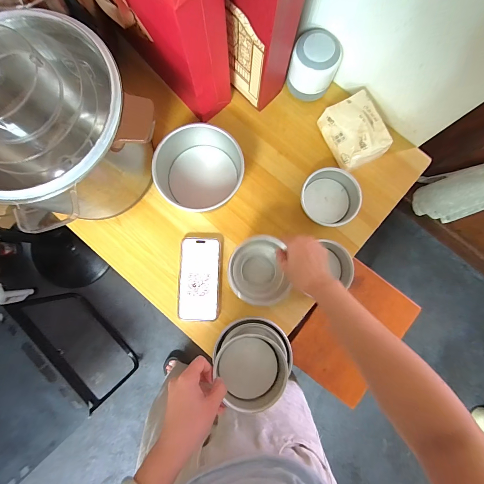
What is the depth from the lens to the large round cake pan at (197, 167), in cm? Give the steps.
Edge pixels: (151, 167), (244, 167)
Real span parallel to the image plane ≈ 18.1 cm
Span in the image = 244 − 151 = 93 px
Focal length ≈ 280 px
Distance = focal length × real span ÷ span in the image = 280 × 18.1 ÷ 93 = 54.5 cm
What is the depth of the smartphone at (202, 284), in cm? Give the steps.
Edge pixels: (201, 237), (197, 321)
Real span parallel to the image plane ≈ 16.4 cm
Span in the image = √((201 − 197)² + (321 − 237)²) = 84 px
Distance = focal length × real span ÷ span in the image = 280 × 16.4 ÷ 84 = 54.7 cm
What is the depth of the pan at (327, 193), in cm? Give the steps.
Edge pixels: (300, 197), (362, 197)
Real span parallel to the image plane ≈ 12.1 cm
Span in the image = 362 − 300 = 62 px
Distance = focal length × real span ÷ span in the image = 280 × 12.1 ÷ 62 = 54.6 cm
